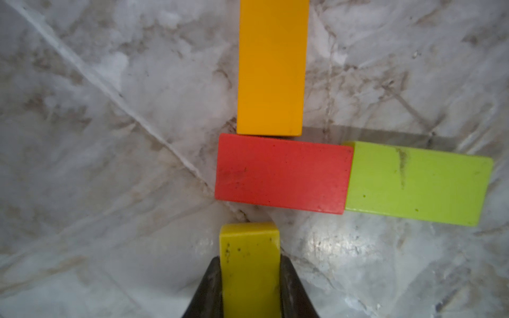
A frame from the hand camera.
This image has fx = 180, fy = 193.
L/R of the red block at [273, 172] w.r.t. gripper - Right
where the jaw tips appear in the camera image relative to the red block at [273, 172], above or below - Below
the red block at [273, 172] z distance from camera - 8 cm
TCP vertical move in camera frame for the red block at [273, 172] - Up
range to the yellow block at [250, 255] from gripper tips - 2 cm
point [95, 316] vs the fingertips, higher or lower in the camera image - Lower
